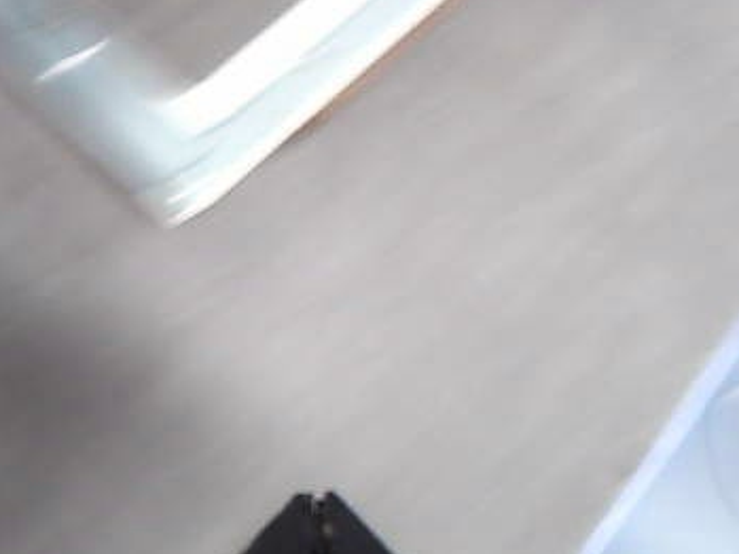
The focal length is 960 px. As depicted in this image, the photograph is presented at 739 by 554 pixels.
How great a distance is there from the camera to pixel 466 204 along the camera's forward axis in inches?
17.14

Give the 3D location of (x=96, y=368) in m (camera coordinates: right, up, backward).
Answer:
(-0.111, -0.037, -0.383)

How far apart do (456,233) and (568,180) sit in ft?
0.20

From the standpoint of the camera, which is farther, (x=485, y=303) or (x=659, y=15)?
(x=659, y=15)

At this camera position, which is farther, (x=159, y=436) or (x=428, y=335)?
(x=428, y=335)

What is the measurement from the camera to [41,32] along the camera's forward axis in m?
0.40

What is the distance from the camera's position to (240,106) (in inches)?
15.25

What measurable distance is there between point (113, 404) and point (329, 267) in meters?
0.11

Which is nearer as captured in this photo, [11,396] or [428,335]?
[11,396]

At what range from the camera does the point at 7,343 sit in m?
0.38

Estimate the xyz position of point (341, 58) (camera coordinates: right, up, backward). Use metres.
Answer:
(-0.012, 0.090, -0.400)

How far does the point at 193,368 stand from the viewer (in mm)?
388

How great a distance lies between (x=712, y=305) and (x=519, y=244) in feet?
0.28

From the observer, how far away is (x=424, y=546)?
0.37m

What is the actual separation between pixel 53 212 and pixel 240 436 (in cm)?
12.8

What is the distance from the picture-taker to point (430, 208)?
17.03 inches

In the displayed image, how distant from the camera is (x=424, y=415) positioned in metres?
0.39
